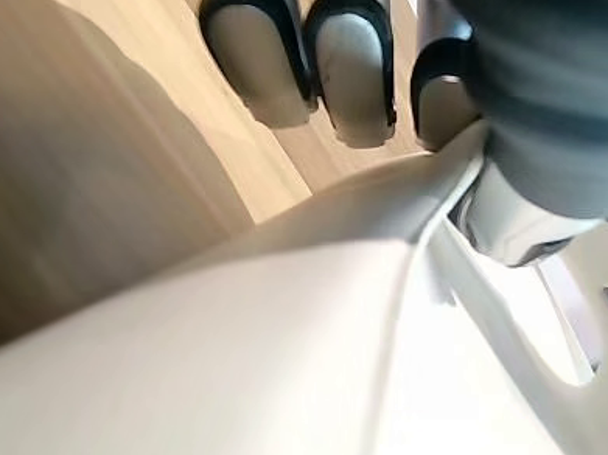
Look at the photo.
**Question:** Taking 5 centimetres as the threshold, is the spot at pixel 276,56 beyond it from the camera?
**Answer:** yes

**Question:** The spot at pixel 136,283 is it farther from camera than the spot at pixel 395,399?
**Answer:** yes

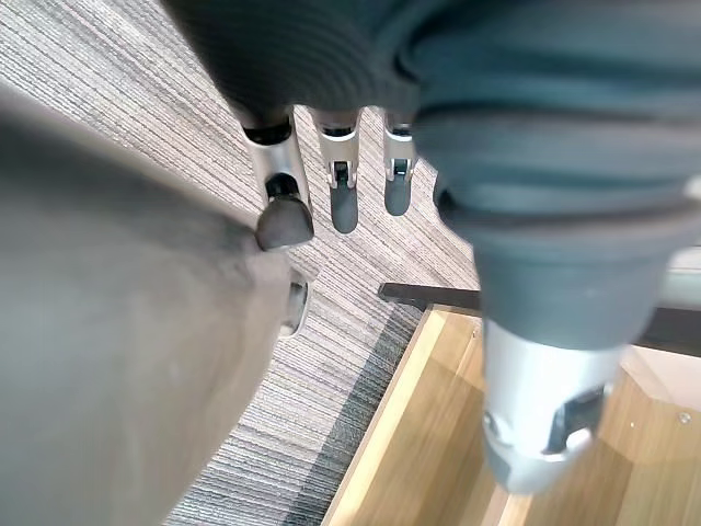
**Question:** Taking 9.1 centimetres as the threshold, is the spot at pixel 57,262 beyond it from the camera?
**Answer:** no

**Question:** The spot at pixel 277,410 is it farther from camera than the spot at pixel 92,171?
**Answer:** yes

